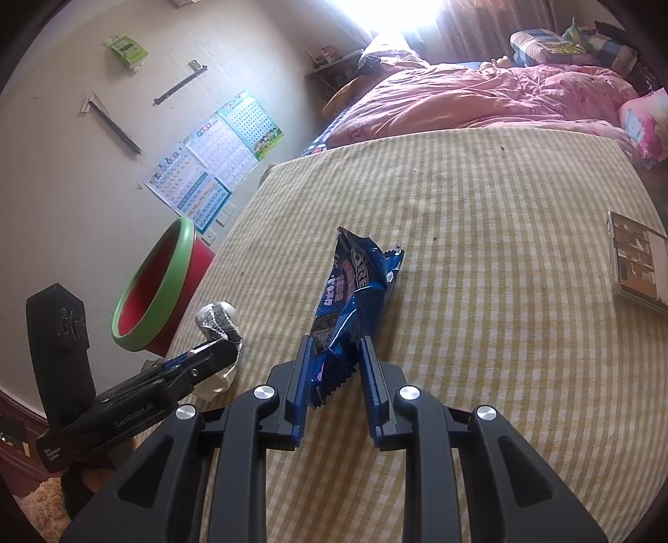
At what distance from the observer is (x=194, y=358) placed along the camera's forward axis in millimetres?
147

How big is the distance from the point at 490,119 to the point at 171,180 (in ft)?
5.69

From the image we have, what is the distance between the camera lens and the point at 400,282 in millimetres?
183

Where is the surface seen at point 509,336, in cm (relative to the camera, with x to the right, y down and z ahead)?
(10.4, 3.2, 12.5)

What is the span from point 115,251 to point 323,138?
139.3 centimetres

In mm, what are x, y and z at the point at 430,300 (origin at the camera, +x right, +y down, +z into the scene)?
(64, 12, 164)

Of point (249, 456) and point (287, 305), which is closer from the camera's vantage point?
point (249, 456)

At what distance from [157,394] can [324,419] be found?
0.10 m

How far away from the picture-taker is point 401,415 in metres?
0.07

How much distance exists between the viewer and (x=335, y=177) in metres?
0.30

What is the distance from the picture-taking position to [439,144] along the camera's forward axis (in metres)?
0.25

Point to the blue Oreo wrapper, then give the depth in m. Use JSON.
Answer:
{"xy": [355, 287], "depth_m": 0.139}

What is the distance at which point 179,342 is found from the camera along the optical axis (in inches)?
10.92

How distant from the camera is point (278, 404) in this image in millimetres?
75

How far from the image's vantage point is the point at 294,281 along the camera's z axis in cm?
23.5

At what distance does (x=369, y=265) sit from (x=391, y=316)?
0.05 meters

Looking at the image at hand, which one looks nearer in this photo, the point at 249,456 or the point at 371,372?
the point at 249,456

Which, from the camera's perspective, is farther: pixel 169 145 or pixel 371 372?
pixel 169 145

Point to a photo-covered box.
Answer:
(638,262)
